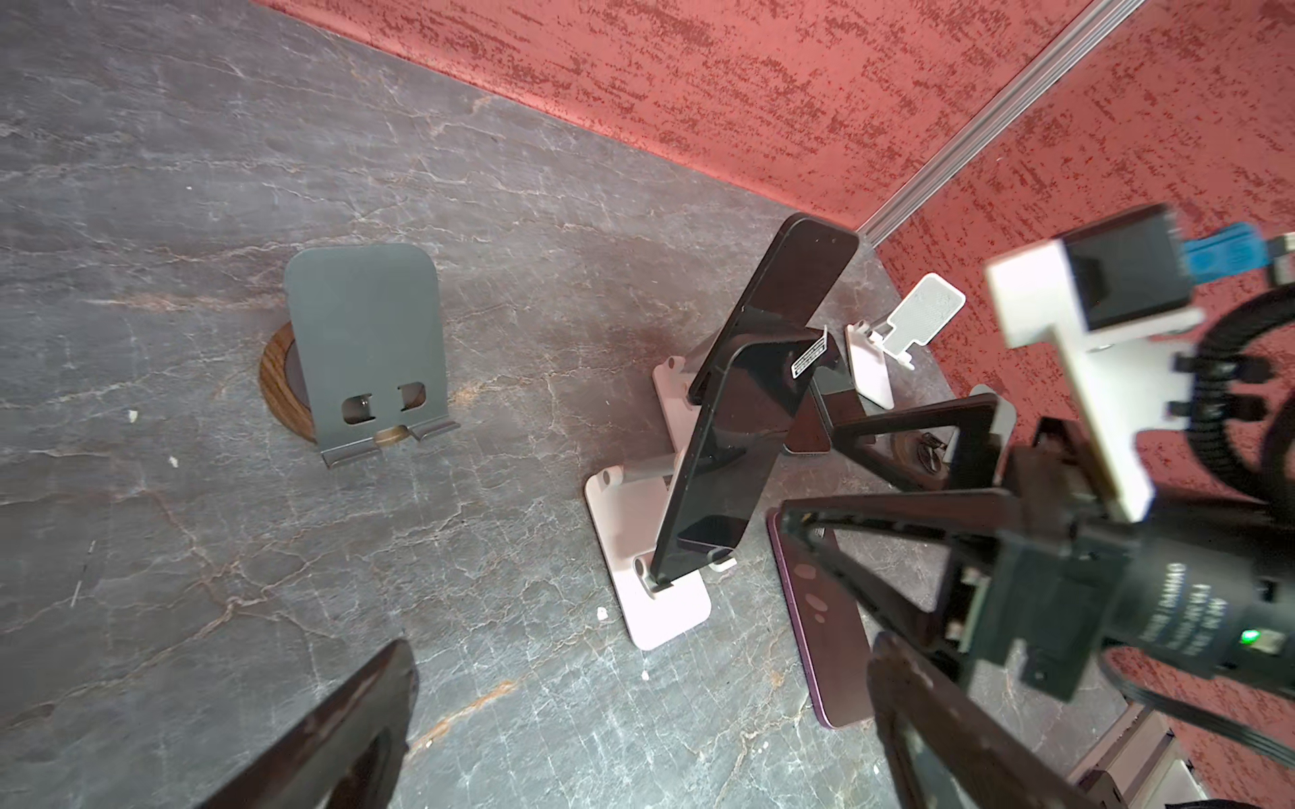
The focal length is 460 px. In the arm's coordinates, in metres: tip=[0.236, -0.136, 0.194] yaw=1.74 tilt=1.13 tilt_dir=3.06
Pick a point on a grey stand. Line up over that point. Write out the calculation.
Grey stand: pixel (363, 337)
Going straight down, the gripper lands at: (464, 710)
Gap right in the image ≈ -0.090 m
Gap up in the image ≈ 0.147 m
Image right, in the arm's axes = (cos(yaw), sin(yaw)) = (cos(1.74), sin(1.74)) = (-0.168, 0.986)
Image up, in the arm's axes = (-sin(yaw), cos(yaw)) = (-0.986, -0.168)
Move = gap right · image right + gap up · image up = -0.090 · (-0.168, 0.986) + 0.147 · (-0.986, -0.168) = (-0.130, -0.113) m
New position = tip + move = (0.236, -0.136) + (-0.130, -0.113) = (0.106, -0.249) m
Distance to move = √((-0.130)² + (-0.113)²) = 0.172 m
Lined up already (within 0.02 m)? 0.172 ≥ 0.02, so no
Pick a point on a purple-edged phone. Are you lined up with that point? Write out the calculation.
Purple-edged phone: pixel (827, 630)
Going straight down, the gripper lands at: (464, 710)
Gap right in the image ≈ 0.262 m
Gap up in the image ≈ 0.052 m
Image right, in the arm's axes = (cos(yaw), sin(yaw)) = (cos(1.74), sin(1.74)) = (-0.168, 0.986)
Image up, in the arm's axes = (-sin(yaw), cos(yaw)) = (-0.986, -0.168)
Move = gap right · image right + gap up · image up = 0.262 · (-0.168, 0.986) + 0.052 · (-0.986, -0.168) = (-0.095, 0.250) m
New position = tip + move = (0.236, -0.136) + (-0.095, 0.250) = (0.141, 0.114) m
Distance to move = √((-0.095)² + 0.250²) = 0.267 m
Lined up (within 0.02 m)? 0.267 ≥ 0.02, so no
